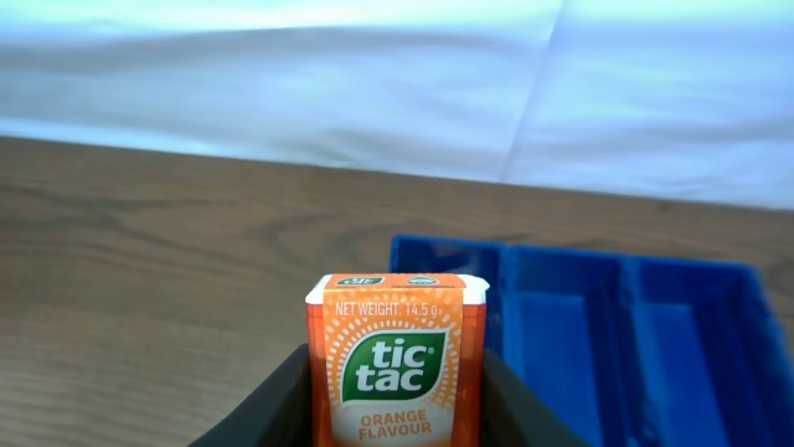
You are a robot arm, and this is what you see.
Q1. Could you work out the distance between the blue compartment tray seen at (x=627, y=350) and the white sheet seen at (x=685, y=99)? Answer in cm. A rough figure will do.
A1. Around 21 centimeters, point to point.

